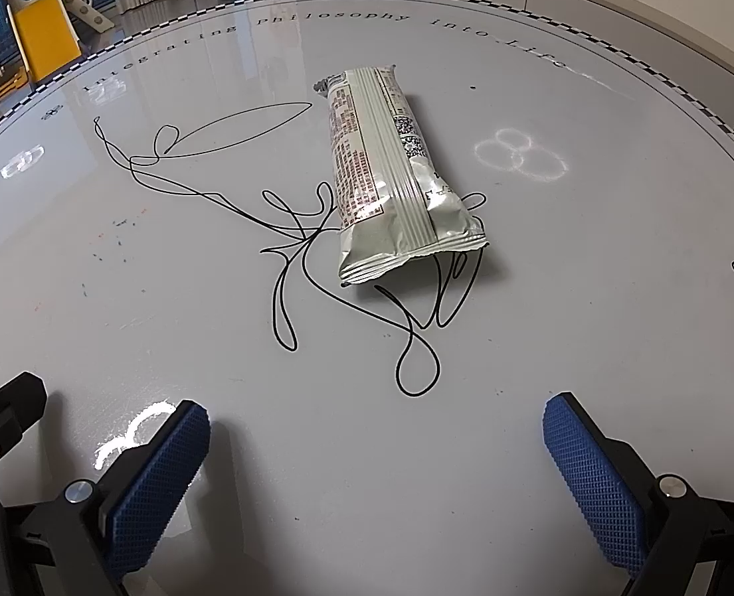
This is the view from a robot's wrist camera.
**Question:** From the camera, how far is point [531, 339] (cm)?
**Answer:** 12

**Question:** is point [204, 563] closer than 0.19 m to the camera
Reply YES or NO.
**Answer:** YES.

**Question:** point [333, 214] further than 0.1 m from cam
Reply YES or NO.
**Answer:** YES.

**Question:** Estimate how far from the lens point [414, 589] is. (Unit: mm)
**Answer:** 83

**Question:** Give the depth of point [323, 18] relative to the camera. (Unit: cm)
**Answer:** 31

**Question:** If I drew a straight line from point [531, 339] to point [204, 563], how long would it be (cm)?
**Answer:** 12

